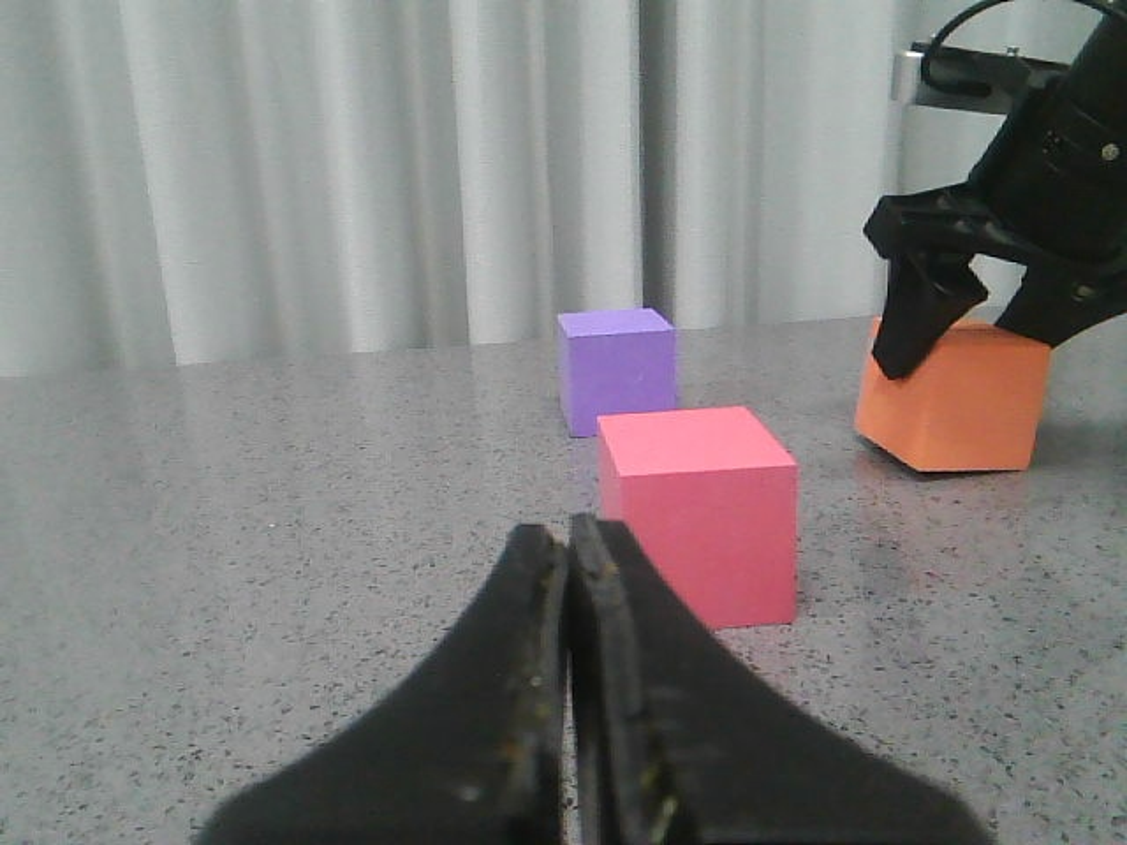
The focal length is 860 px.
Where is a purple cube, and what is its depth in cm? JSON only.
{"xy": [617, 352], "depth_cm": 47.9}
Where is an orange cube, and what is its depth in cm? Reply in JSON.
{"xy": [964, 412], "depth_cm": 40.3}
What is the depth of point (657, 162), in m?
0.719
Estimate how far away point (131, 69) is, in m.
0.626
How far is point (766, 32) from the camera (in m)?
0.709
